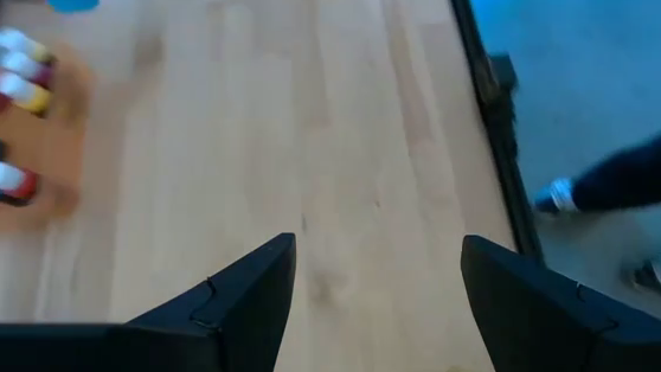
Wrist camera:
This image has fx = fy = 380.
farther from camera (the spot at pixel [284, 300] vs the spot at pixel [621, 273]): The spot at pixel [621, 273].
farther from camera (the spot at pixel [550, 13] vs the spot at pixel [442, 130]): The spot at pixel [550, 13].
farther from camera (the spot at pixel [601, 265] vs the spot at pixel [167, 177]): The spot at pixel [601, 265].
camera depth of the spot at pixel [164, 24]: 588mm.
